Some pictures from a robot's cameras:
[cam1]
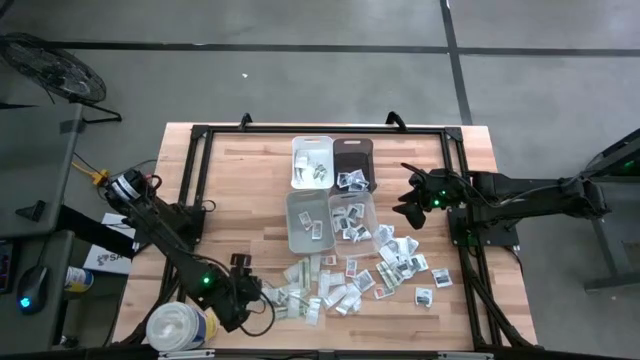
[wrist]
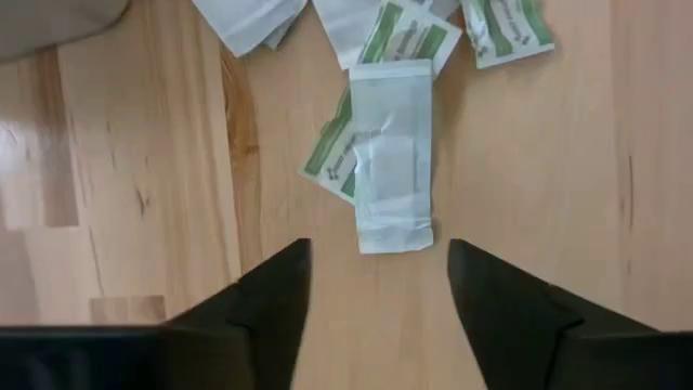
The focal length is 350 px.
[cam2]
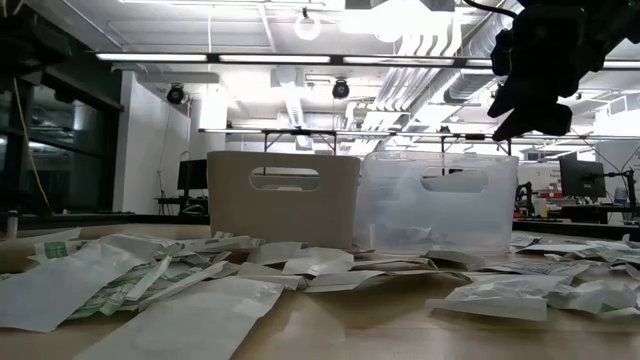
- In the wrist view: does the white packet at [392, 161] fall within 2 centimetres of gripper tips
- no
